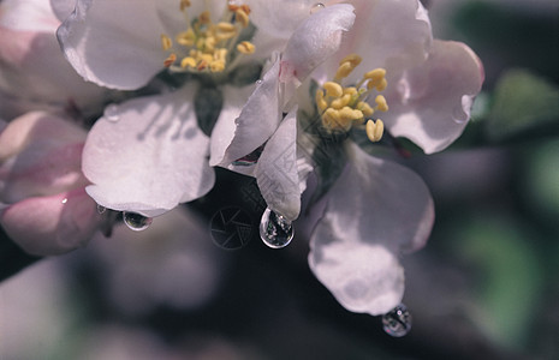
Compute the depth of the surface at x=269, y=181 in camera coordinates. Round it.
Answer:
10 cm
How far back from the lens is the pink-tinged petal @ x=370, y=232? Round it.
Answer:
11 cm
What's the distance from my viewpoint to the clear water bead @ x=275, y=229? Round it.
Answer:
10 cm
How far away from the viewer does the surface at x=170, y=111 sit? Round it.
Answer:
12 cm
